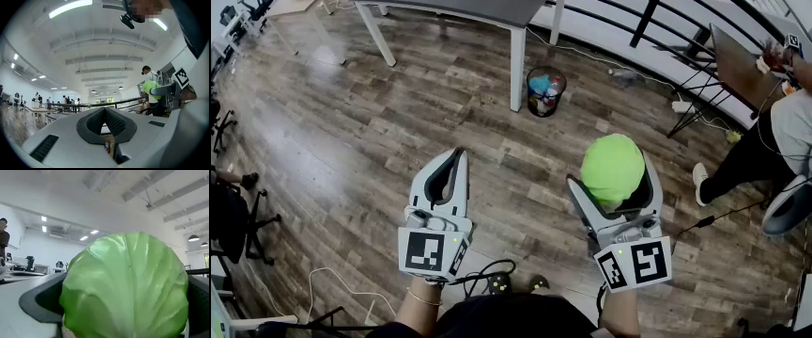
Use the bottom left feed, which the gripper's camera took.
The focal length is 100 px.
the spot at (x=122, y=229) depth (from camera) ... 3.46 m
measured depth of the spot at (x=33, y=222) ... 5.97 m
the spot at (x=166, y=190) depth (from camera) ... 2.80 m
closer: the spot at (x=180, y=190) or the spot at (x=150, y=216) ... the spot at (x=180, y=190)
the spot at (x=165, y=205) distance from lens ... 3.66 m
